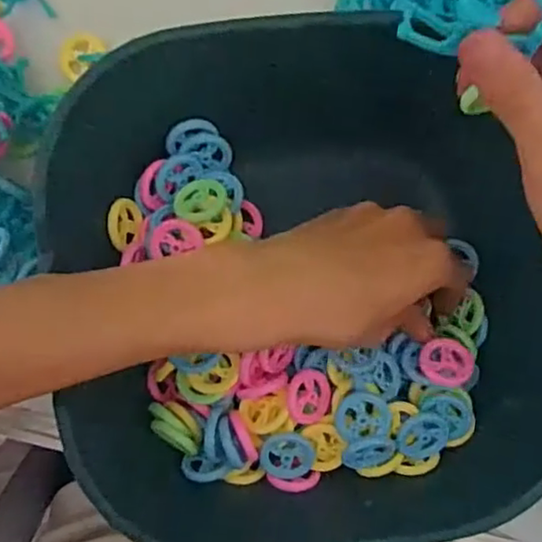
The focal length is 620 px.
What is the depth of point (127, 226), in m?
0.34
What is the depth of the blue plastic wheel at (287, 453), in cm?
34.0
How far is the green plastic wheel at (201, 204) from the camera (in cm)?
34.1
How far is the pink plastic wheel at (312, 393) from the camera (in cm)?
34.0
